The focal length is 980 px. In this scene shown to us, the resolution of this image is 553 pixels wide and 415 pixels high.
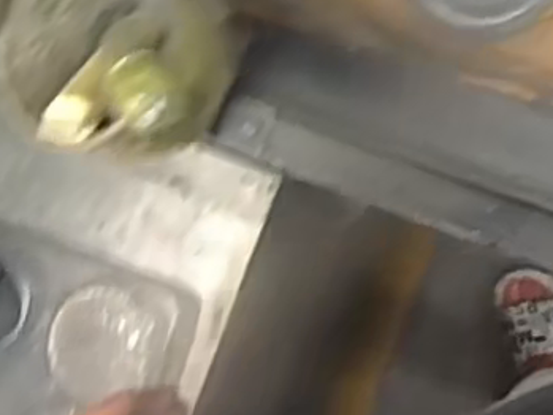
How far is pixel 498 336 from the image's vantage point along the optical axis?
163.1cm

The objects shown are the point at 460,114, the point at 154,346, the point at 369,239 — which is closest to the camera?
the point at 460,114

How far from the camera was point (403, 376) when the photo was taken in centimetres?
158.7

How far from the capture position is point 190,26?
415 millimetres

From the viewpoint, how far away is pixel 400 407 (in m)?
1.59

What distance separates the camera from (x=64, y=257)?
0.83 m

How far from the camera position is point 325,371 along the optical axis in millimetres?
1525

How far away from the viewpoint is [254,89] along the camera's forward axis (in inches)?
30.18

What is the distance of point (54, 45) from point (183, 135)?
0.232 feet

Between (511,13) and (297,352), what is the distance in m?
1.02

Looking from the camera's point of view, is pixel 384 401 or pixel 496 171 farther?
pixel 384 401

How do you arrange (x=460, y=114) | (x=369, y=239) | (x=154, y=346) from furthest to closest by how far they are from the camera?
1. (x=369, y=239)
2. (x=154, y=346)
3. (x=460, y=114)

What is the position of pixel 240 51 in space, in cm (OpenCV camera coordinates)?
(-2.8, -11.9, 75.0)

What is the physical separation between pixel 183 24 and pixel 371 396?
123.7cm

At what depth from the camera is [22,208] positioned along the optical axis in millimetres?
893

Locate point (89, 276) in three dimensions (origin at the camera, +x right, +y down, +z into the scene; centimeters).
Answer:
(-15.8, 5.9, 84.4)

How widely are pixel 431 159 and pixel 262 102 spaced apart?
0.14 m

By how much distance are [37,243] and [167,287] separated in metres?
0.11

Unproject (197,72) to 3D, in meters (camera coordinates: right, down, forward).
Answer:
(-0.034, -0.059, 0.431)

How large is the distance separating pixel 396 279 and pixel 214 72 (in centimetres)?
114.4

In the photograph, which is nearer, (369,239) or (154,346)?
(154,346)

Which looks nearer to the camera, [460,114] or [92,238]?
[460,114]

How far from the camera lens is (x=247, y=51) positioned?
75.5cm
